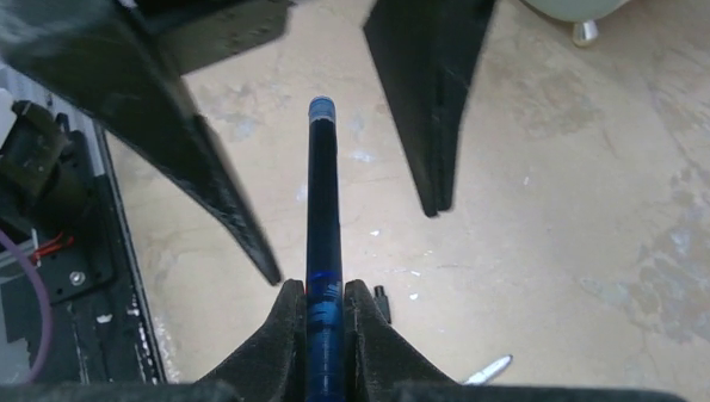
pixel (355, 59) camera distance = 592 mm.
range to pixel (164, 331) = 462 mm.
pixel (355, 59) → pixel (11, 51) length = 528 mm.
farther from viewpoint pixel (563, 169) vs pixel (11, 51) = Pixel (563, 169).
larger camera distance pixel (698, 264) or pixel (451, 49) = Pixel (698, 264).
